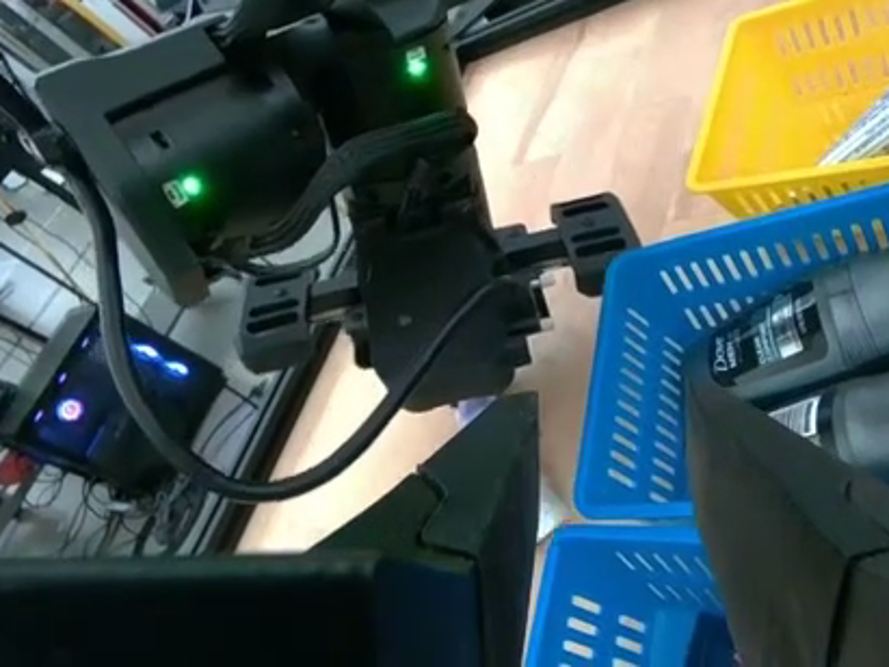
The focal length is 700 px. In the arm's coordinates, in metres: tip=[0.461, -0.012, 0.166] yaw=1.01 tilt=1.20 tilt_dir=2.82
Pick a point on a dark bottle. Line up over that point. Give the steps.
Dark bottle: pixel (879, 308)
Spot straight below the gripper: below the image
Error right in the image ~ 0.046 m
Error up in the image ~ 0.094 m
Image right, in the arm's axes = (cos(yaw), sin(yaw)) = (cos(1.01), sin(1.01)) = (0.532, 0.847)
Image up, in the arm's axes = (-sin(yaw), cos(yaw)) = (-0.847, 0.532)
Move = error right * image right + error up * image up = 0.046 * (0.532, 0.847) + 0.094 * (-0.847, 0.532) = (-0.055, 0.089) m
Target = tip + move = (0.461, -0.012) + (-0.055, 0.089) = (0.406, 0.077) m
Length of the move = sqrt((-0.055)**2 + 0.089**2) = 0.105 m
Lined up before moving (within 0.02 m)? 0.105 >= 0.02, so no
